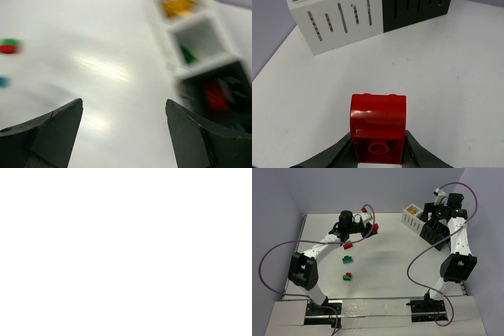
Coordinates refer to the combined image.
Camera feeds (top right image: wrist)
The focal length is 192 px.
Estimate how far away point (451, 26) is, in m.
0.508
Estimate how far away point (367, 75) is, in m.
0.444
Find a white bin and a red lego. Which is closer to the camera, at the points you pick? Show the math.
White bin: pixel (334, 18), depth ≈ 41.0 cm
Red lego: pixel (377, 124), depth ≈ 11.3 cm
Depths: 11.3 < 41.0
Answer: red lego
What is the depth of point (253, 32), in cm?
41.6
